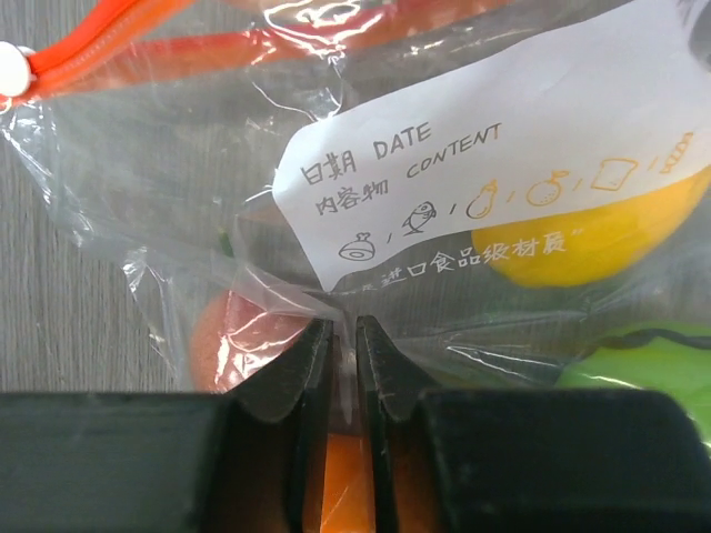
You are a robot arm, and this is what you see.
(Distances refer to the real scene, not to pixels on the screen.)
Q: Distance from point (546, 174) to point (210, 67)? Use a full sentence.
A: The distance separating point (210, 67) and point (546, 174) is roughly 0.147 meters.
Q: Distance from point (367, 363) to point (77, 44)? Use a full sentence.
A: The distance separating point (77, 44) and point (367, 363) is roughly 0.192 meters.
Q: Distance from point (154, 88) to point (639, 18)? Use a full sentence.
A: The distance separating point (639, 18) and point (154, 88) is roughly 0.181 meters.
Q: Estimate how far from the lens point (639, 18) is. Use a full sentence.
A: Point (639, 18) lies at roughly 0.108 meters from the camera.
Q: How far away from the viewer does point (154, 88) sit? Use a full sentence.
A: The estimated depth of point (154, 88) from the camera is 0.192 meters.
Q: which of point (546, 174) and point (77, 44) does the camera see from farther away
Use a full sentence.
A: When point (546, 174) and point (77, 44) are compared by camera distance, the farther is point (77, 44).
